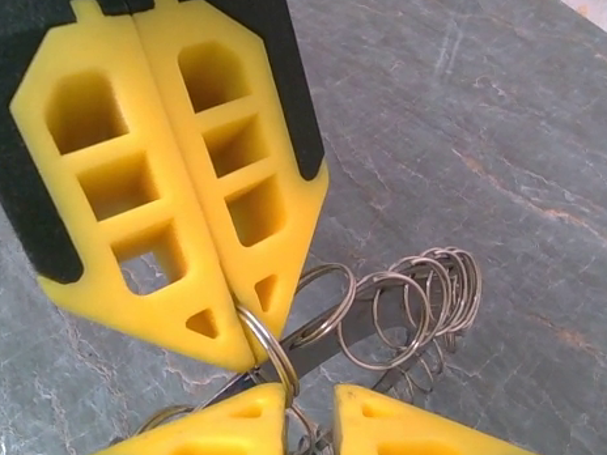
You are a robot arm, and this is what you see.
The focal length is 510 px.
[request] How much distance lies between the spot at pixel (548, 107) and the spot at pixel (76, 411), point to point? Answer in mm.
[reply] ~474 millimeters
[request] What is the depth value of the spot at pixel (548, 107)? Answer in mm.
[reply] ~492 millimeters
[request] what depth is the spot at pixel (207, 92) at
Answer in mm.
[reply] ~90 millimeters
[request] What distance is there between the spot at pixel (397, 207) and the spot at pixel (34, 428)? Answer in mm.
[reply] ~272 millimeters
